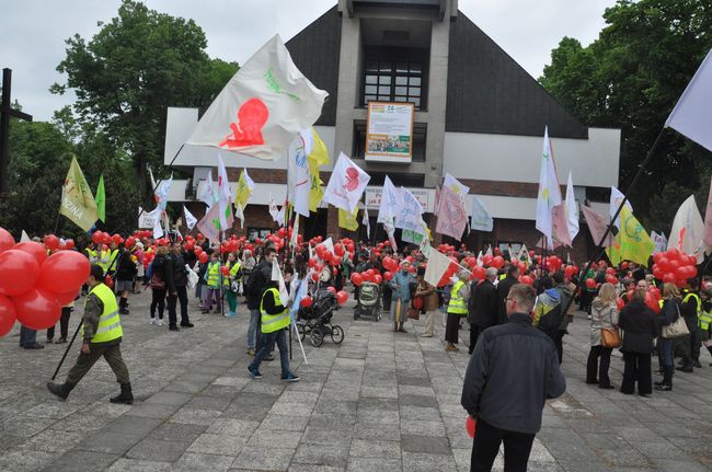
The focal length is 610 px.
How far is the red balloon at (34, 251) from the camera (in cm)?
560.9
